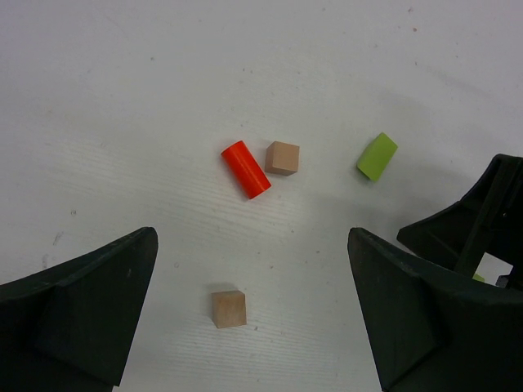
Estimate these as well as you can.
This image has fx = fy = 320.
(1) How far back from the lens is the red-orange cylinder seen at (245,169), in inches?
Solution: ~11.1 inches
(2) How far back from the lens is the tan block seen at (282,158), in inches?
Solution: ~11.4 inches
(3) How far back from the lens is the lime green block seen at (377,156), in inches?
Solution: ~13.1 inches
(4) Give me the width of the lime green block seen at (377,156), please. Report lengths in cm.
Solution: ~2.9 centimeters
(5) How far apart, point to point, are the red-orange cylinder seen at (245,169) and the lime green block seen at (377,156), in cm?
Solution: ~14.6 centimeters
